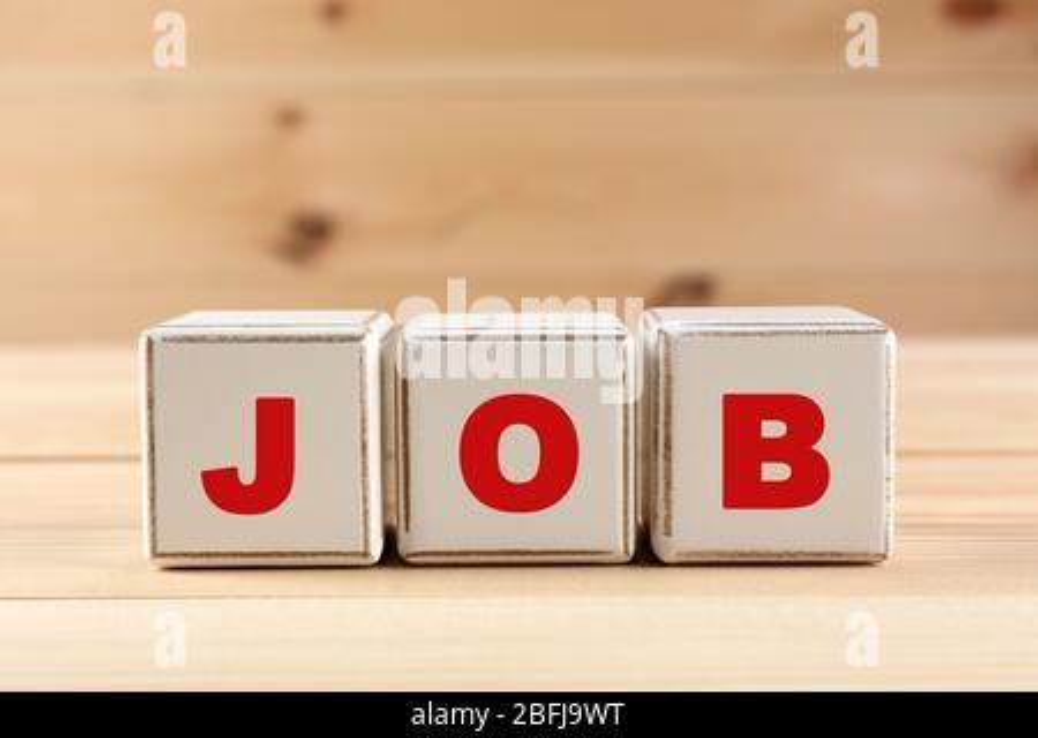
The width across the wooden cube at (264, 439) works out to four centimetres.
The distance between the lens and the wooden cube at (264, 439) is forty-one centimetres.
